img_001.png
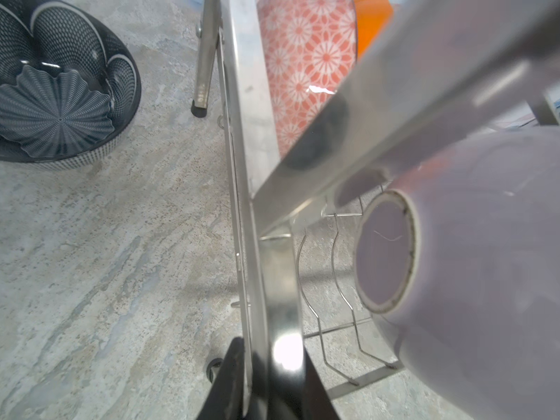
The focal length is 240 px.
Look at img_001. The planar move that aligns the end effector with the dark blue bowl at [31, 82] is 175mm to the left and 92mm up.
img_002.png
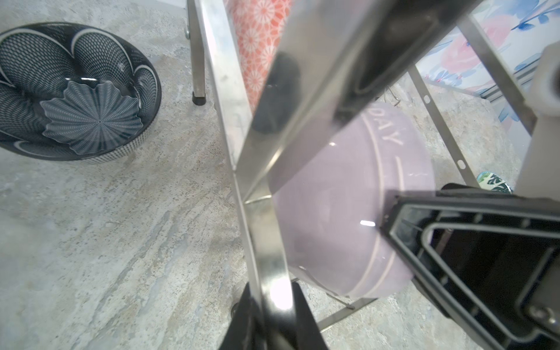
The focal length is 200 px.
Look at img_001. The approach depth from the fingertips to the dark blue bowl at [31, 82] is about 139mm.
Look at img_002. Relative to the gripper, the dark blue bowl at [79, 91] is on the left.
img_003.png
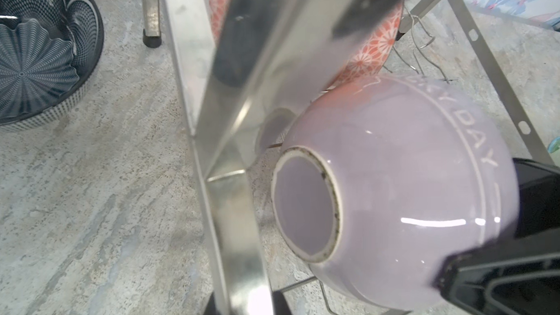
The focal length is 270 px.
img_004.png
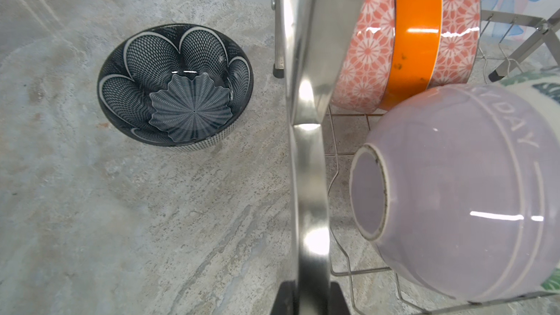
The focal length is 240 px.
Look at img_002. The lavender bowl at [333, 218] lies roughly 45mm from the fingertips.
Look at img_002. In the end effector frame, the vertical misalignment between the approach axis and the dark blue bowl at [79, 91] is 75mm up.
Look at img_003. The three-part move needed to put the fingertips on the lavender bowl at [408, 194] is 57mm to the right, 29mm up and 19mm forward.
